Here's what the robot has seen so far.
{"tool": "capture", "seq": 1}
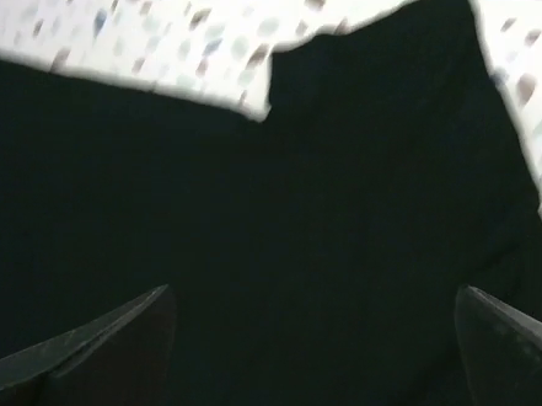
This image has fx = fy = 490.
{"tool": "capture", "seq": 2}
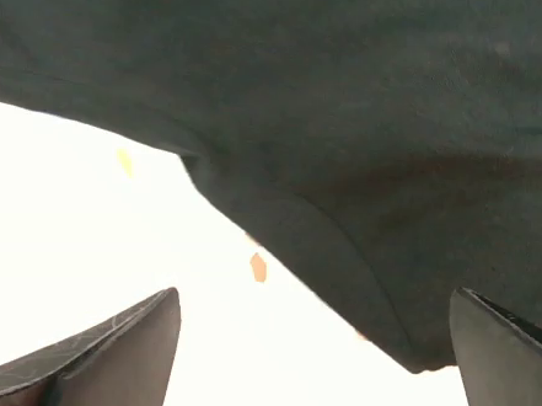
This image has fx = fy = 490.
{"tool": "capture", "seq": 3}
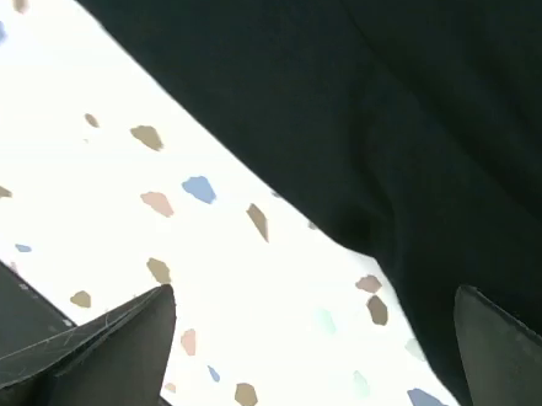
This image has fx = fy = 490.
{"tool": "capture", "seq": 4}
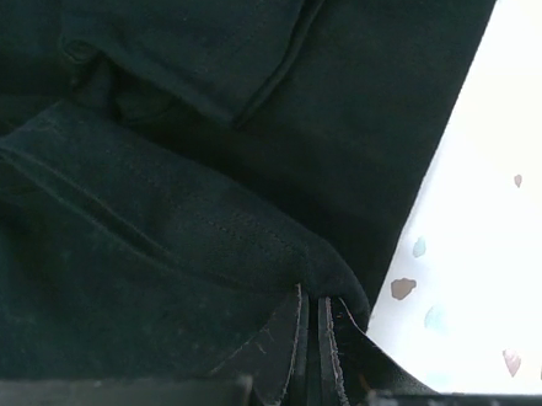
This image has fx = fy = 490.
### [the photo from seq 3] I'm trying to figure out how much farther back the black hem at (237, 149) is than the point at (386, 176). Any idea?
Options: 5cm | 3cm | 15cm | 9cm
3cm

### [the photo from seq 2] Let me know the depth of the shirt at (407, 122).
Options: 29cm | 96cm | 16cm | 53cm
16cm

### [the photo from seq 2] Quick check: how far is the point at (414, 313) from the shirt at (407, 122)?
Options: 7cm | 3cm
7cm

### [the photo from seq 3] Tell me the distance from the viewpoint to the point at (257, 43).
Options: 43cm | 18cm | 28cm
18cm

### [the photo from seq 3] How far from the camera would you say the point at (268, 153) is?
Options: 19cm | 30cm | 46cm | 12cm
19cm

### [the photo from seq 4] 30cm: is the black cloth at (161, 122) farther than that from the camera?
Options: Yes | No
No

